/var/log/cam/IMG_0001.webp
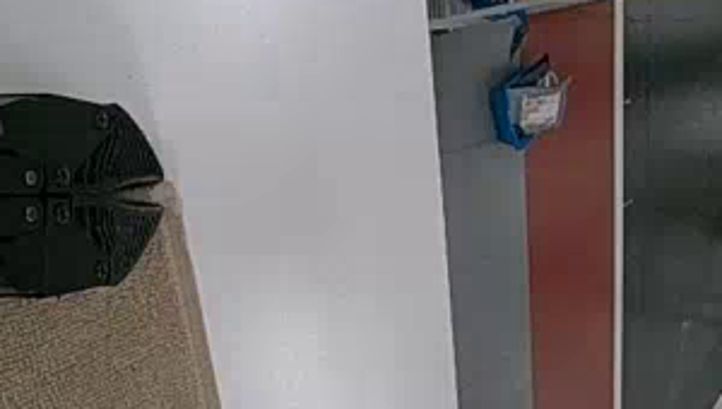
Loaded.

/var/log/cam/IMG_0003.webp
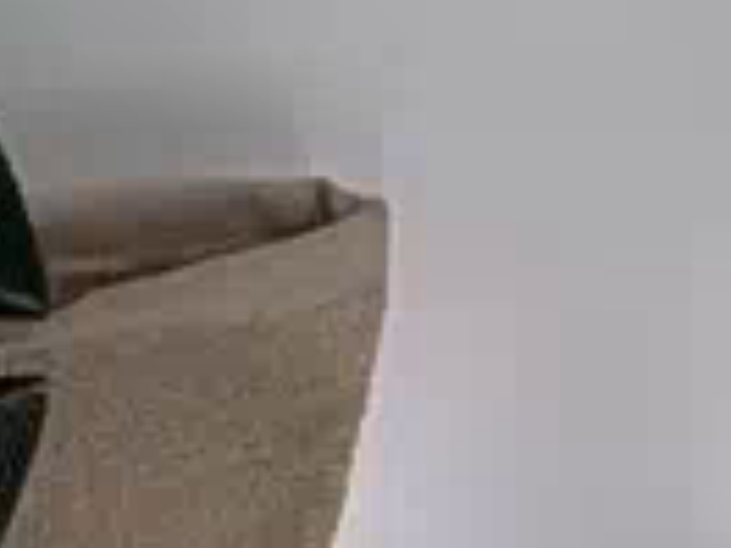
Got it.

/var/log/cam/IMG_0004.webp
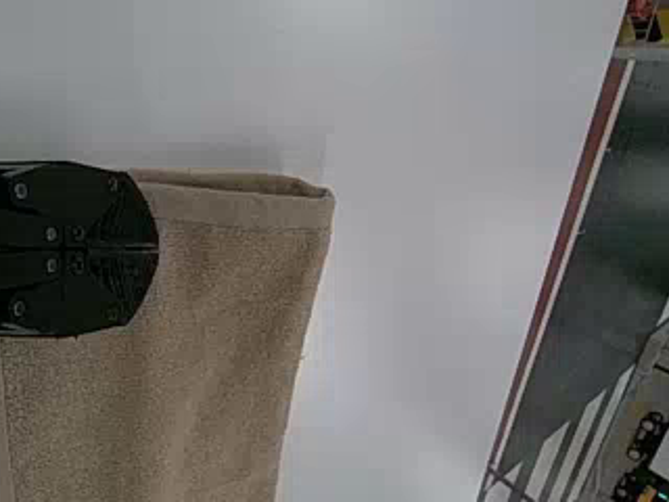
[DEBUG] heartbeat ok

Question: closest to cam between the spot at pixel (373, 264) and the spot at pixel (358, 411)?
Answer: spot at pixel (373, 264)

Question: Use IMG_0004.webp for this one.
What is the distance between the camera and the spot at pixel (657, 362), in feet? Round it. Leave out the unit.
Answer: 21

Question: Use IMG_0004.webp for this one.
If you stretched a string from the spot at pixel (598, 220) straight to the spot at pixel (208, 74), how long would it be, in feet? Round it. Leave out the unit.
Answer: 11

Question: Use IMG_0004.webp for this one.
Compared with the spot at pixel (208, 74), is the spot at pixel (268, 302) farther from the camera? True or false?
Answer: True

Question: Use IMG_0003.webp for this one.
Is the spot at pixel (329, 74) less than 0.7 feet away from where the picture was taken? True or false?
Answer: False

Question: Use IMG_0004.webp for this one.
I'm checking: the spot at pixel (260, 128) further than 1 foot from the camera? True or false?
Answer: False

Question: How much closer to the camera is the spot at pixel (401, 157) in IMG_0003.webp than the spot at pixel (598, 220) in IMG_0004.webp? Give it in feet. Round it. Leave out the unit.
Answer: 9

